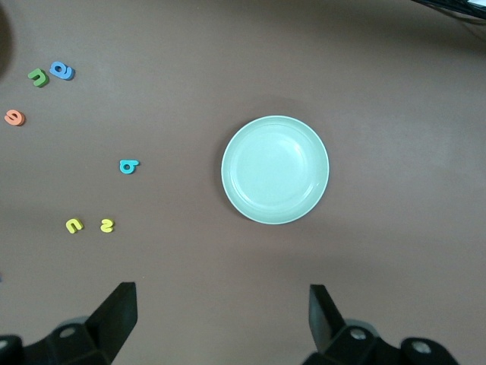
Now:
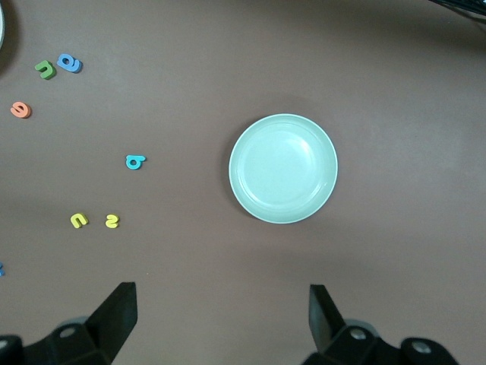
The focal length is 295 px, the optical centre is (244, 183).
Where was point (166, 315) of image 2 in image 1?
[163, 318]
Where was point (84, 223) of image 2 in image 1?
[79, 228]
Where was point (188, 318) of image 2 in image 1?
[185, 320]
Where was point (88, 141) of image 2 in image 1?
[82, 146]
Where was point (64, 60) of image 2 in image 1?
[56, 68]
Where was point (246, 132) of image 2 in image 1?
[237, 135]
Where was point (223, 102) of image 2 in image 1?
[214, 105]
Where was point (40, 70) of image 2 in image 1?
[33, 78]
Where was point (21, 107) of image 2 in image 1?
[15, 115]
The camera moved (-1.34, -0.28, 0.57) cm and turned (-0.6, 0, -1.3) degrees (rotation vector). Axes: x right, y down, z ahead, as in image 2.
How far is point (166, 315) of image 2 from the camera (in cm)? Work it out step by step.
In image 1: (163, 318)
Lens distortion: small
Corrected for the turn = (163, 318) rotated by (0.6, 0, 1.3) degrees = (160, 312)
Shift in x = 160 - 166 = -6 px, too small to triangulate
Depth by eye ≈ 58.0 cm
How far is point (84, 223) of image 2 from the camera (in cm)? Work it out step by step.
In image 1: (79, 228)
Lens distortion: small
Corrected for the turn = (79, 228) rotated by (0.6, 0, 1.3) degrees = (78, 221)
Shift in x = 78 - 84 = -6 px, too small to triangulate
Depth by eye ≈ 53.3 cm
